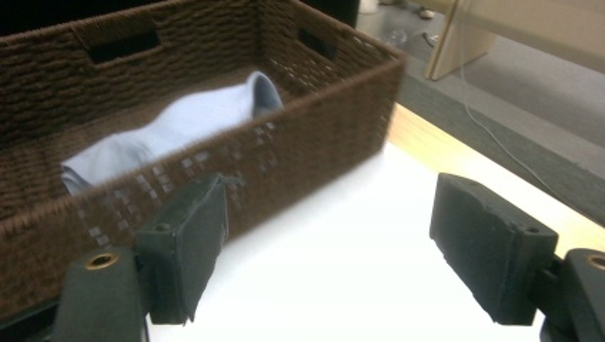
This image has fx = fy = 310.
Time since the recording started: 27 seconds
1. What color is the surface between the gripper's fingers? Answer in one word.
White
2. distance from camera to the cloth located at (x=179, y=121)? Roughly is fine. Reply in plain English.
The camera is separated from the cloth located at (x=179, y=121) by 12 in.
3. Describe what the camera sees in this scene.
A dark brown woven basket with cut-out handles sits on a table, and a pale blue cloth lies inside it. Two dark gripper fingers reach in from the left and right over a bright white surface. Behind the table there is a grey floor with a thin cable running across it.
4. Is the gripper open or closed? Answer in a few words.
It is open.
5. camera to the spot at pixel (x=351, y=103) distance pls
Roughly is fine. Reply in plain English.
Judging by eye, the spot at pixel (x=351, y=103) is 11 in from the camera.
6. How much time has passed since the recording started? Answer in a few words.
27 seconds
